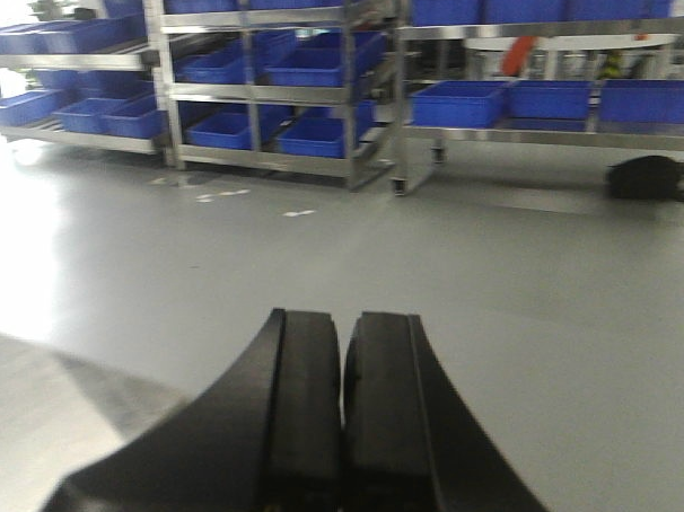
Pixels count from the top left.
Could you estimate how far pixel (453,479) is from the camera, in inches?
2.9 in

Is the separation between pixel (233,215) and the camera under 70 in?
no

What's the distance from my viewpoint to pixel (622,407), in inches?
56.8 in

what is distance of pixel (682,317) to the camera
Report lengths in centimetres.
185.5 cm

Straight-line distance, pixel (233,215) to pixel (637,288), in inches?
67.8 in

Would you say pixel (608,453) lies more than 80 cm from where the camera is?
yes

